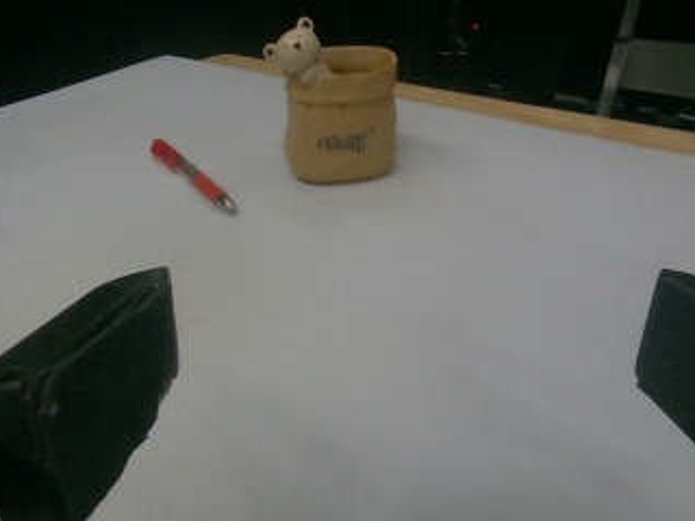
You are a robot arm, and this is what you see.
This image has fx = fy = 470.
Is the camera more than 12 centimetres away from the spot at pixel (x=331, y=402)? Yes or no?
yes
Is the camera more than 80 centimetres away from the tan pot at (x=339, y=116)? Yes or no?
no
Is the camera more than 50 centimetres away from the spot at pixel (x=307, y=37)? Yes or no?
no
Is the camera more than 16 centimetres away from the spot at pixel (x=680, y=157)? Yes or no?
yes
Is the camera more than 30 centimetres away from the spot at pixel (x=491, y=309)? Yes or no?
no
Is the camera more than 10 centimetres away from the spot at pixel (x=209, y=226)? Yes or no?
yes
